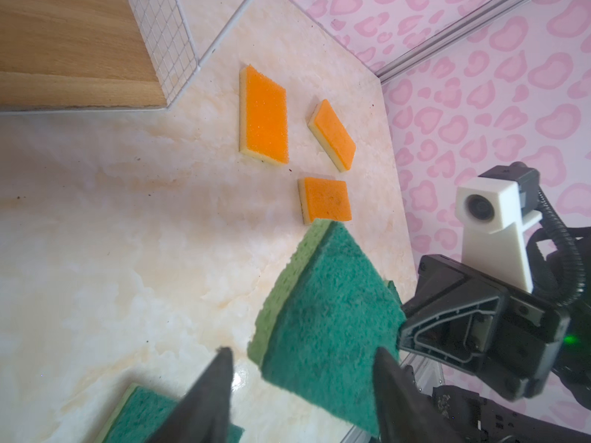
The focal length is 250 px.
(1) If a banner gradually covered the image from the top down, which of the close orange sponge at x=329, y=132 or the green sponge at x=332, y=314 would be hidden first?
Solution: the close orange sponge
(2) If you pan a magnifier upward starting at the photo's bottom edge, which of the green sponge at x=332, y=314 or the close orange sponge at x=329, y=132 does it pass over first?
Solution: the green sponge
